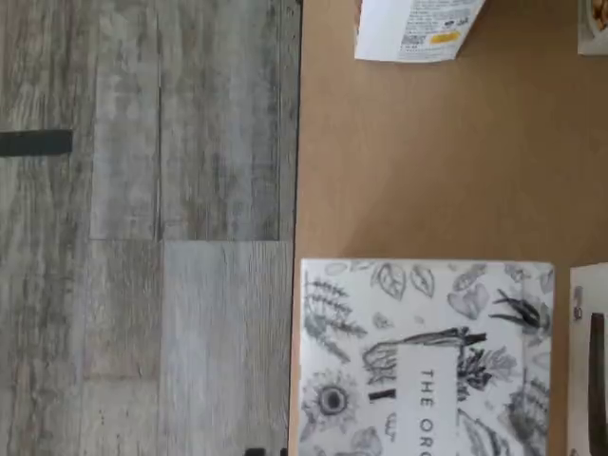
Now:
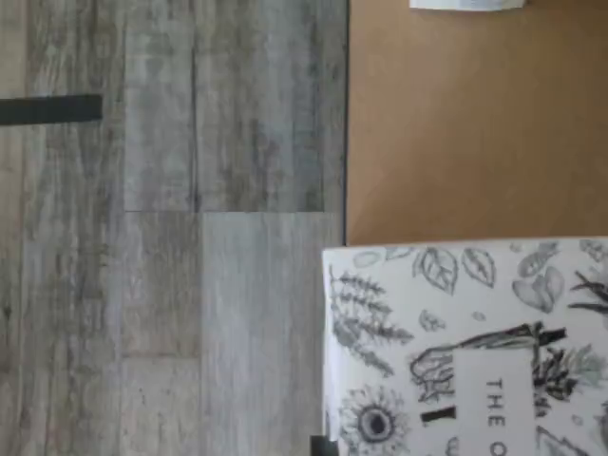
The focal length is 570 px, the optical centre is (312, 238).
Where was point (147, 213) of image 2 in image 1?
[112, 241]
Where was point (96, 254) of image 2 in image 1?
[61, 280]
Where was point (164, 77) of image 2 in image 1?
[132, 114]
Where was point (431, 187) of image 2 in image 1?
[372, 217]
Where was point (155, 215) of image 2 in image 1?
[119, 242]
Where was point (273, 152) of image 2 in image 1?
[233, 184]
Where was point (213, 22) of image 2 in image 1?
[179, 64]
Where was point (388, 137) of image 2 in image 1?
[333, 171]
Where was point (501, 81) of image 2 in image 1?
[434, 122]
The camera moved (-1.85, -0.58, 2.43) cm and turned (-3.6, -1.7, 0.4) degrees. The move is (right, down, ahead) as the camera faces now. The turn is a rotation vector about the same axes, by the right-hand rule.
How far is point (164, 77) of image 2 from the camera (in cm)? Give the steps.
In image 1: (132, 114)
Lens distortion: small
Without the rotation = (132, 114) rotated by (3.6, 1.7, -0.4) degrees = (147, 78)
Disparity in x = 147 - 164 = -17 px
Pixels from centre = 147 - 312 = -165 px
Depth = (focal length * move right - pixels from centre * move ahead) / disparity = (570 * (-1.85) - (-165) * 2.43) / (-17) = (-1054.5 - (-400.95)) / (-17) = -653.55 / (-17) = 38.4 cm
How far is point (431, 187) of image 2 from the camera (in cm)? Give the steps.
In image 1: (372, 217)
Lens distortion: small
Without the rotation = (372, 217) rotated by (3.6, 1.7, -0.4) degrees = (389, 180)
Disparity in x = 389 - 431 = -42 px
Pixels from centre = 389 - 312 = 77 px
Depth = (focal length * move right - pixels from centre * move ahead) / disparity = (570 * (-1.85) - 77 * 2.43) / (-42) = (-1054.5 - 187.11) / (-42) = -1241.61 / (-42) = 29.6 cm
